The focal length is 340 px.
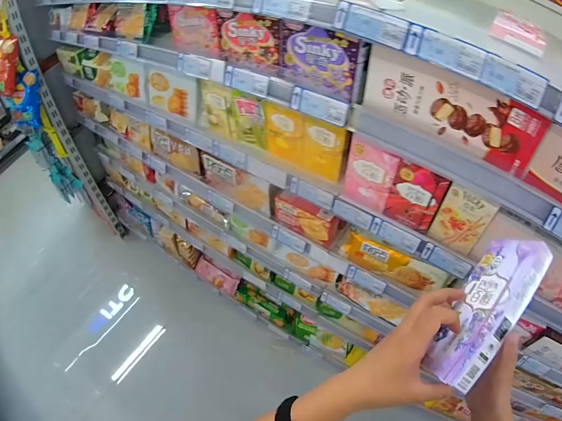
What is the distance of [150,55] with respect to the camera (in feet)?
2.237

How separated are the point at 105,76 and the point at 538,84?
1.135 metres

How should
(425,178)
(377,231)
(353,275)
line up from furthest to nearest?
(353,275)
(377,231)
(425,178)

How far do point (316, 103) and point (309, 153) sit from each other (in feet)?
0.538

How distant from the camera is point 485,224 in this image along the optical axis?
48.0cm

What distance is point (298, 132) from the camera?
648mm

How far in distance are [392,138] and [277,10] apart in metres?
0.254

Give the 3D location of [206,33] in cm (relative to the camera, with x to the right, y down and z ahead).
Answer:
(-14.5, -33.2, 57.4)

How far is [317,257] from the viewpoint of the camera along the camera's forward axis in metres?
0.833

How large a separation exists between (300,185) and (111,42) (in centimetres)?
62.8

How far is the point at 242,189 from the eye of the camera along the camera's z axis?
861mm

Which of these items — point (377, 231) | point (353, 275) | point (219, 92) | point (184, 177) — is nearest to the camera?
point (377, 231)

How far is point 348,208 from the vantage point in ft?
2.098

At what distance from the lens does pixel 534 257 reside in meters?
0.257

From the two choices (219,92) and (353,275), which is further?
(353,275)

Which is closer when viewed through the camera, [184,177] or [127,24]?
[127,24]

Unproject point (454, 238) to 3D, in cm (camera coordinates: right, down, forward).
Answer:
(30.0, 4.8, 54.2)

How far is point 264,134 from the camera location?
0.712 metres

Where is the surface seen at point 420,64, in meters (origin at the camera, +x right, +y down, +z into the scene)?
(0.174, -0.185, 0.380)

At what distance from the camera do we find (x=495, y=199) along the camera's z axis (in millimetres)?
436

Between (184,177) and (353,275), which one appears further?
(184,177)

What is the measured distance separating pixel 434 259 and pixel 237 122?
1.663ft

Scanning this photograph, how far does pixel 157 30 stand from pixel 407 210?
745 millimetres
